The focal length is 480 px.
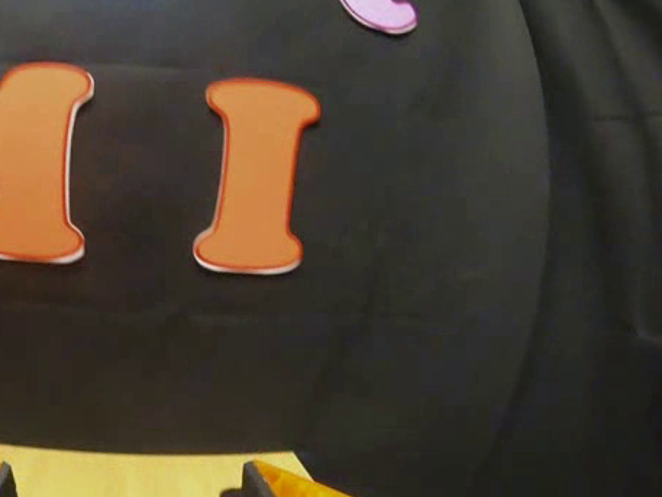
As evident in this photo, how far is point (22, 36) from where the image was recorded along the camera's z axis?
0.450 meters

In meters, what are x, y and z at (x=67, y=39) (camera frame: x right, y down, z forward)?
(-0.308, -0.320, 0.478)

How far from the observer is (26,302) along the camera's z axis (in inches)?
19.99

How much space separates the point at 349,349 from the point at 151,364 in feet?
1.011

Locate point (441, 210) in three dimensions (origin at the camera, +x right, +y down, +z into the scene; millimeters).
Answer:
(184, -67, 744)

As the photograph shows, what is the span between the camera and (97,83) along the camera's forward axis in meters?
0.504

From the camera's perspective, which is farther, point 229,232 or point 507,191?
point 507,191

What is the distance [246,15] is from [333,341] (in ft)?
1.803

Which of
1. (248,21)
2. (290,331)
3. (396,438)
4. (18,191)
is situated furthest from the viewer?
(396,438)

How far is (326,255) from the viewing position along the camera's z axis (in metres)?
0.672

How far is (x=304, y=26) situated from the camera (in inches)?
24.08

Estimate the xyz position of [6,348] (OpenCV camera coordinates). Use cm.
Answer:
(-43.2, 16.1, 50.5)

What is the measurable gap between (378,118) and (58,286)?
532mm

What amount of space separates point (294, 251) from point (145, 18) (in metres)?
0.415

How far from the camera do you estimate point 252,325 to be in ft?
2.121

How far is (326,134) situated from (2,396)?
2.105 feet

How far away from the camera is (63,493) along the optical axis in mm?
466

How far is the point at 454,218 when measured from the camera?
757 mm

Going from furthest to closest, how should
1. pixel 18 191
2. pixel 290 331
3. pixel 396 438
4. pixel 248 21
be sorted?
pixel 396 438, pixel 290 331, pixel 248 21, pixel 18 191

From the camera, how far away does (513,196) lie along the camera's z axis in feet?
2.665

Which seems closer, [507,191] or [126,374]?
[126,374]

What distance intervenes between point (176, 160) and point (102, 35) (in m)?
0.218

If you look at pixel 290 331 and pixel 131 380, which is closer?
pixel 131 380
